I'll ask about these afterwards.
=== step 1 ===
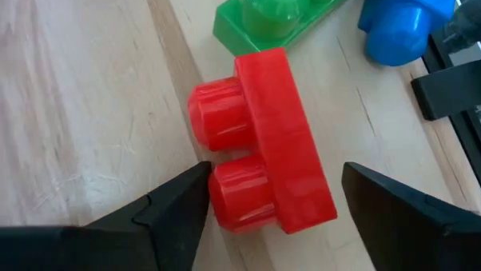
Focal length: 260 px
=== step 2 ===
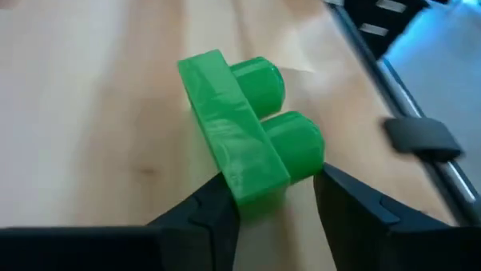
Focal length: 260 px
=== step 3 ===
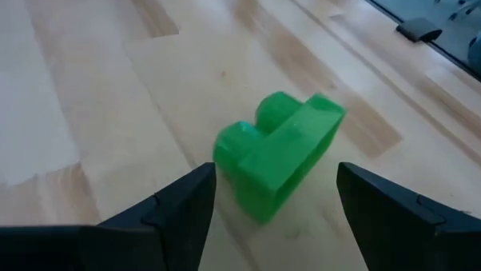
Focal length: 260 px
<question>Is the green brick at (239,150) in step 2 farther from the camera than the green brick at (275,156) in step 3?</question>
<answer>No.</answer>
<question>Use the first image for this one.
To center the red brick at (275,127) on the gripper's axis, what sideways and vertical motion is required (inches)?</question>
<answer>0.2 inches left, 1.1 inches up.</answer>
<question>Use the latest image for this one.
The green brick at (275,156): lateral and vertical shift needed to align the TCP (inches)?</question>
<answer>0.1 inches left, 0.4 inches up.</answer>
